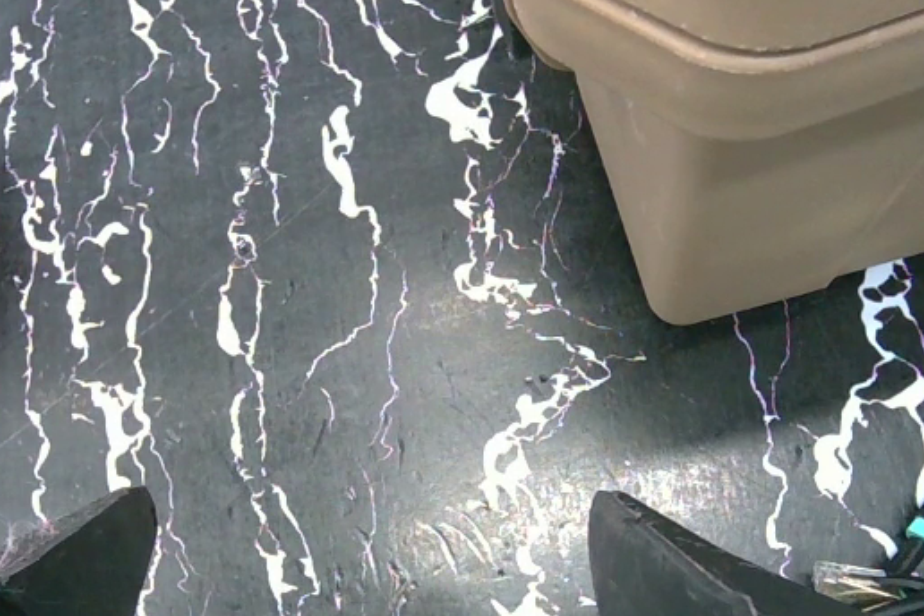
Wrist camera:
### Dragging the large tan toolbox at <890, 167> to the left in the image: away from the centre or toward the centre?
(A) away from the centre
(B) toward the centre
(B) toward the centre

### In photo terms, if a rope tied to the large tan toolbox at <890, 167> is pulled leftwards, does the large tan toolbox at <890, 167> move toward the centre or away from the centre?
(A) toward the centre
(B) away from the centre
(A) toward the centre

